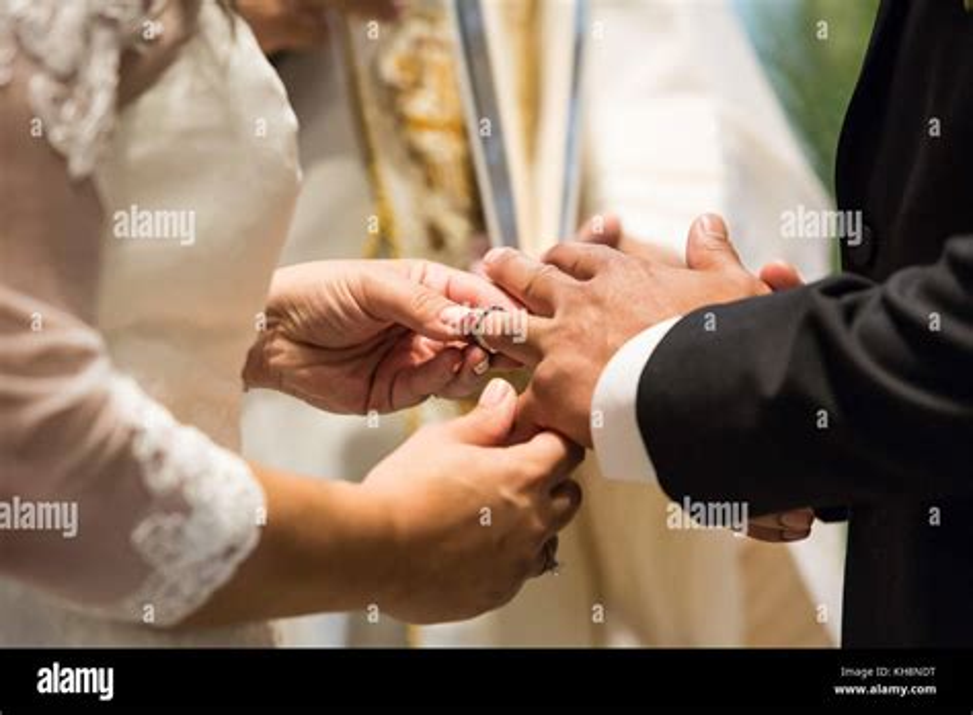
1. What distance separates the white shirt cuff from the camera?
1.27 m.
2. What distance separates the surface at (655, 615) from the camera?
1.69 m.
3. What distance separates the surface at (561, 436) from the camera?
1.35 m.
4. What distance separates the surface at (850, 165) from the camera?
1.31 m.
5. What distance separates the surface at (354, 368) from the camera?
1.48 m.
6. I want to know how far the white shirt cuff at (623, 411) is from the surface at (561, 436).
0.08 m.
7. What is the distance between the surface at (850, 165) and the surface at (655, 615), measured point to point?
0.46 m.
